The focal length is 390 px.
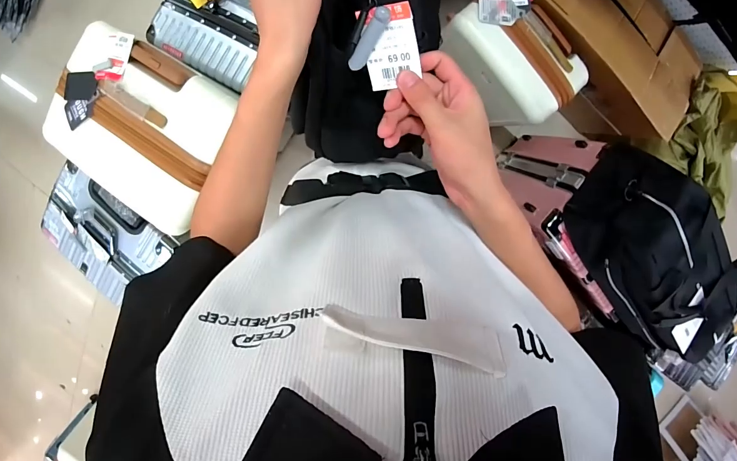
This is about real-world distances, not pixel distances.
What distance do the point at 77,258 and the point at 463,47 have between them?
120.8 centimetres

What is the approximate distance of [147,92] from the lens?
0.639 m

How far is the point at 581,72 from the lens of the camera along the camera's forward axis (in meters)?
0.879

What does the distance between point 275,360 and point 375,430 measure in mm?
72

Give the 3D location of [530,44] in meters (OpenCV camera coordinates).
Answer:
(0.429, -0.479, 0.850)

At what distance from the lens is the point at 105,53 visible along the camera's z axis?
0.612 metres

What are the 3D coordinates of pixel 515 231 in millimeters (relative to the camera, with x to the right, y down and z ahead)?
(126, 0, 314)

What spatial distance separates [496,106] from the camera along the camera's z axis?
39.79 inches

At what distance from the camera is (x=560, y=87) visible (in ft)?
2.891

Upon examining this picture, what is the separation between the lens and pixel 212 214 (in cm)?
31.6

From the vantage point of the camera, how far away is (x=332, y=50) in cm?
30.3

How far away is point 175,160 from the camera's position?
2.249ft

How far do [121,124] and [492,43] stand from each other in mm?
884

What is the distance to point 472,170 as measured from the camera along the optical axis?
29.4 cm

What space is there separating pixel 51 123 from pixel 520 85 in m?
1.188

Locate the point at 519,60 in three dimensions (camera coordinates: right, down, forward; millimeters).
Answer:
(395, -431, 862)

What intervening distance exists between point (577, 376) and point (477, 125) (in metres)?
0.201
